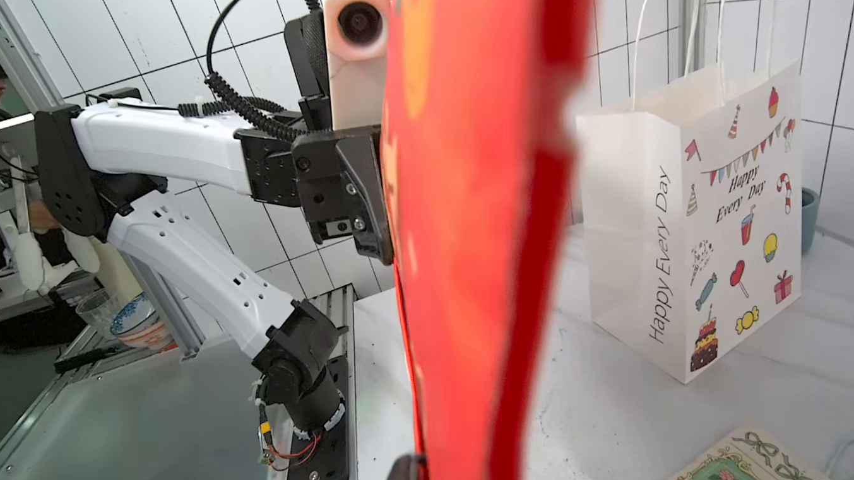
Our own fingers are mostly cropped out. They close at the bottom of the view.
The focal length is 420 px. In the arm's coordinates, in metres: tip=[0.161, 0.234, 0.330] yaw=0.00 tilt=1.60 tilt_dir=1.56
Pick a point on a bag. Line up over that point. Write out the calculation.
Bag: pixel (690, 167)
Going straight down, the gripper lands: below the image
Offset right in the image ≈ 0.205 m
Offset up in the image ≈ 0.295 m
Image right, in the arm's axes = (cos(yaw), sin(yaw)) = (cos(0.00), sin(0.00)) = (1.000, 0.000)
Image up, in the arm's axes = (-sin(yaw), cos(yaw)) = (0.000, 1.000)
Move = offset right · image right + offset up · image up = 0.205 · (1.000, 0.000) + 0.295 · (0.000, 1.000) = (0.205, 0.295) m
Target = tip + move = (0.161, 0.234) + (0.205, 0.295) = (0.366, 0.529) m
Length of the move = √(0.205² + 0.295²) = 0.359 m
Lined up before the move (within 0.02 m)? 0.359 ≥ 0.02, so no
